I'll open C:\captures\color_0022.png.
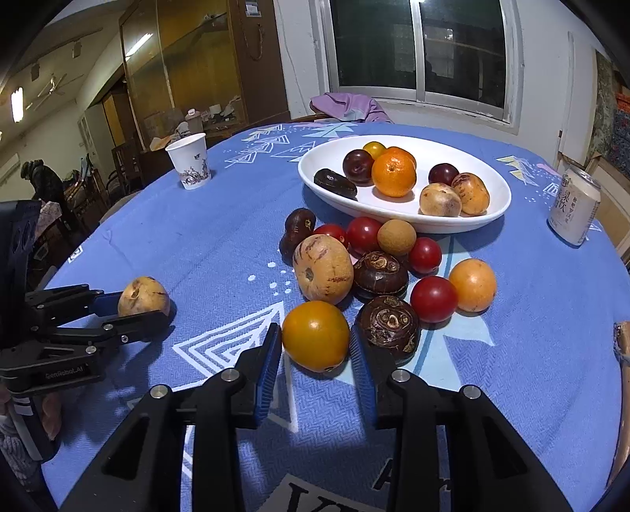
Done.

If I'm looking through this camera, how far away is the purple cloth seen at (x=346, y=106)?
I'd estimate 95.4 centimetres.
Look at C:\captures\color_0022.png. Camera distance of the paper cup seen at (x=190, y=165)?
It's roughly 32.7 centimetres from the lens.
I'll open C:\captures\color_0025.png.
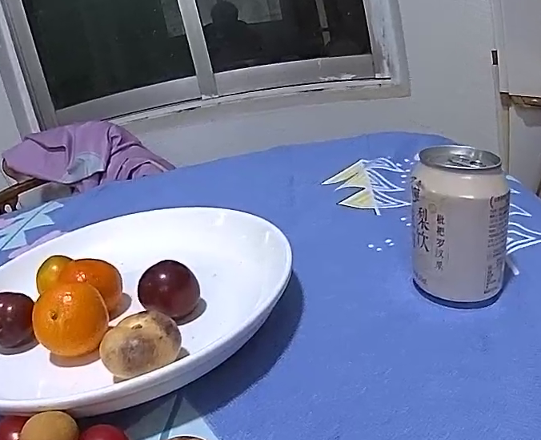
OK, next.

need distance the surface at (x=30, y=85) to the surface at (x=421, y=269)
I get 151.7 centimetres.
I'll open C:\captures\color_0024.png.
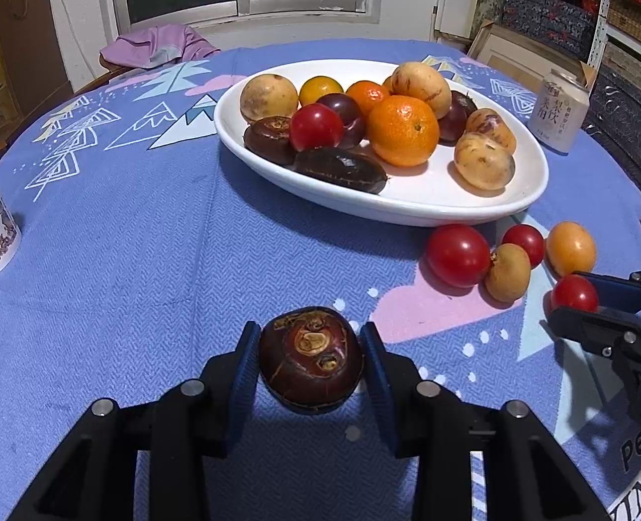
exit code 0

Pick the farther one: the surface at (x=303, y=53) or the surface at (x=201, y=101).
The surface at (x=303, y=53) is the more distant one.
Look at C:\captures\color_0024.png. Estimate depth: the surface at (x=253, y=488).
Maybe 8.8 centimetres.
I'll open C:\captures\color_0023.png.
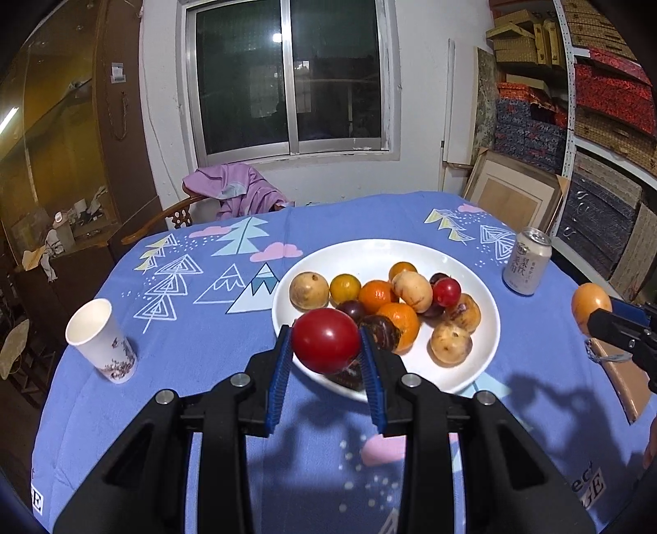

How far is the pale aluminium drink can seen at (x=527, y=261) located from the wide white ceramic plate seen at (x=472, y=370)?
About 20.2 centimetres, straight-line.
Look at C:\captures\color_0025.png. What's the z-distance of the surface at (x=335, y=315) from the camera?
The camera is 30.7 centimetres from the surface at (x=335, y=315).
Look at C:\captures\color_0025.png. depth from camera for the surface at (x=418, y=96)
Roughly 140.2 centimetres from the viewpoint.
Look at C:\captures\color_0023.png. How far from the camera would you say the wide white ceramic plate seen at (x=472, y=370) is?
The depth is 18.7 centimetres.
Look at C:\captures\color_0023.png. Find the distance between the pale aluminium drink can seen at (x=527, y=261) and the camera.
It's 27.2 centimetres away.
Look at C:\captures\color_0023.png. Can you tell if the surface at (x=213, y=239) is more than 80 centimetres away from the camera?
no
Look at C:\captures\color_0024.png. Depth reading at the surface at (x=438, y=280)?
Somewhere near 14.9 centimetres.
